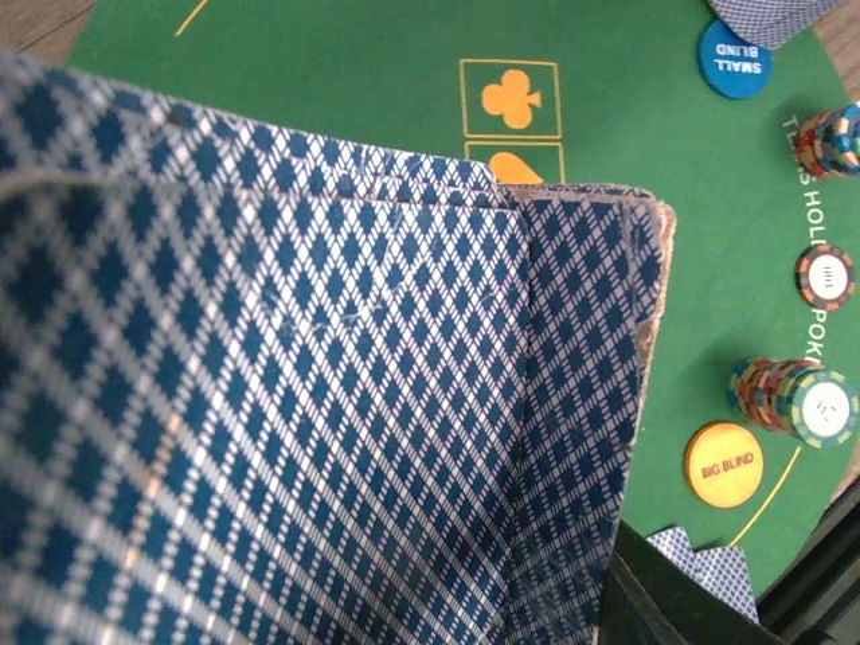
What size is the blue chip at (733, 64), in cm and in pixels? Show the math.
True size ≈ 4.8 cm
Endpoints: (700, 44), (765, 85)
Apparent size = √((765 − 700)² + (85 − 44)²) = 77 px
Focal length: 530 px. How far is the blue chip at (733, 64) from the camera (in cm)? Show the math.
Distance = focal length × true size ÷ apparent size = 530 × 4.8 ÷ 77 = 33.0 cm
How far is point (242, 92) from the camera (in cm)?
26.5
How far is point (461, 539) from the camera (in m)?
0.069
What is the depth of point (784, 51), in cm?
32.2
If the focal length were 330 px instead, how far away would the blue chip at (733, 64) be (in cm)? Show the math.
Distance = focal length × true size ÷ apparent size = 330 × 4.8 ÷ 77 = 20.6 cm
